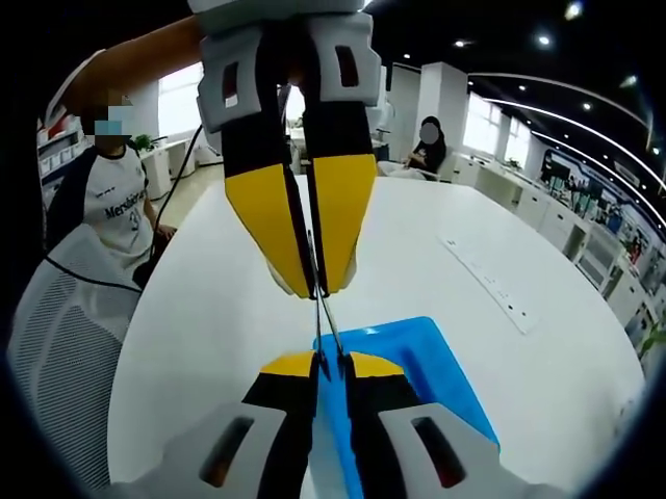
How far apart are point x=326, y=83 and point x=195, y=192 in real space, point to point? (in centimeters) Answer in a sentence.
The 3D distance between point x=326, y=83 and point x=195, y=192 comes to 336 centimeters.
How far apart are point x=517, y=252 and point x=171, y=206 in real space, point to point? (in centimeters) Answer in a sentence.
The 3D distance between point x=517, y=252 and point x=171, y=206 comes to 326 centimeters.
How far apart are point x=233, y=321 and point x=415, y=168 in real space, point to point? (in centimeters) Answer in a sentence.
The 3D distance between point x=233, y=321 and point x=415, y=168 comes to 232 centimeters.
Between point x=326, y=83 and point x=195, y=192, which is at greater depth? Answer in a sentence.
Looking at point x=326, y=83 and point x=195, y=192, the one further back is point x=195, y=192.
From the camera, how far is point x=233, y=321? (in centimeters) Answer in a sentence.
Point x=233, y=321 lies at roughly 24 centimeters from the camera.
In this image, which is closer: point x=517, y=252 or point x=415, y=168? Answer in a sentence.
The nearer to the camera, of point x=517, y=252 and point x=415, y=168, is point x=517, y=252.
